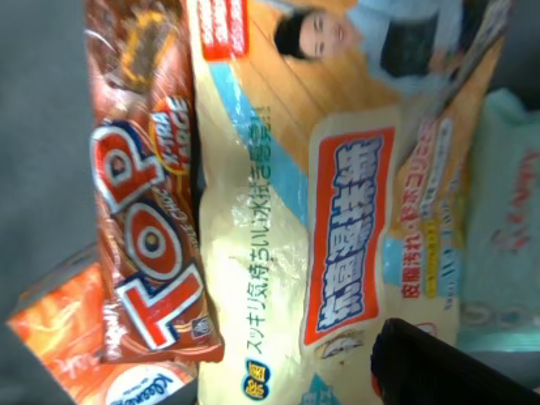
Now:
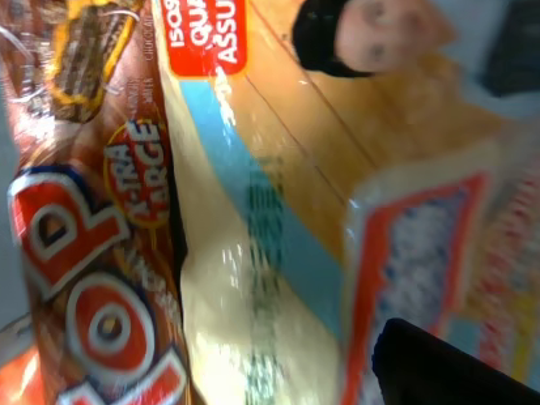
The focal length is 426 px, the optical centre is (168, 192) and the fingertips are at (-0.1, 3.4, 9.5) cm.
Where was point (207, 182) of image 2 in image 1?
[224, 124]
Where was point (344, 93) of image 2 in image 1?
[305, 70]
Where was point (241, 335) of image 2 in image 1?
[244, 235]
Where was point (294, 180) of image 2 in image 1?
[277, 122]
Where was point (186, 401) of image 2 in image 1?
[203, 304]
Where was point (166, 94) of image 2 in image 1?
[197, 73]
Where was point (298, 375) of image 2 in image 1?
[284, 261]
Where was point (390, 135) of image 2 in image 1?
[332, 96]
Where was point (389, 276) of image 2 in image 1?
[337, 189]
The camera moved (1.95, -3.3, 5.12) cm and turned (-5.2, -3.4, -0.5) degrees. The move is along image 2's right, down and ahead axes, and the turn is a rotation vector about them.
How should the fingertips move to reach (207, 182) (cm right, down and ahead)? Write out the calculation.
Same point in image 1: (224, 124)
Lens distortion: small
Corrected for the turn = (224, 124) rotated by (5.2, 3.4, 0.5) degrees = (252, 83)
Disparity in y = 83 - 182 = -99 px
Pixels from centre = 83 - 192 = -109 px
Depth = (focal length * move down - pixels from centre * move ahead) / disparity = (426 * (-3.3) - (-109) * 5.12) / (-99) = (-1405.8 - (-558.08)) / (-99) = -847.72 / (-99) = 8.6 cm
Right of the camera = (x - centre x) * depth / focal length = (207 - 168) * 8.6 / 426 = 0.8 cm
Down from the camera = (y - centre y) * depth / focal length = (182 - 192) * 8.6 / 426 = -0.2 cm
Offset = (right, down, depth) - fingertips = (0.8, -0.2, 8.6) - (-0.1, 3.4, 9.5) = (0.9, -3.6, -0.9) cm
Between the fingers? no
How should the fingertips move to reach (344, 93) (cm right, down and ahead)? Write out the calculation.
Same point in image 1: (305, 70)
Lens distortion: small
Corrected for the turn = (305, 70) rotated by (5.2, 3.4, 0.5) degrees = (340, 25)
Disparity in y = 25 - 93 = -68 px
Pixels from centre = 25 - 192 = -167 px
Depth = (focal length * move down - pixels from centre * move ahead) / disparity = (426 * (-3.3) - (-167) * 5.12) / (-68) = (-1405.8 - (-855.04)) / (-68) = -550.76 / (-68) = 8.1 cm
Right of the camera = (x - centre x) * depth / focal length = (344 - 168) * 8.1 / 426 = 3.3 cm
Down from the camera = (y - centre y) * depth / focal length = (93 - 192) * 8.1 / 426 = -1.9 cm
Offset = (right, down, depth) - fingertips = (3.3, -1.9, 8.1) - (-0.1, 3.4, 9.5) = (3.4, -5.3, -1.4) cm
Between the fingers? no
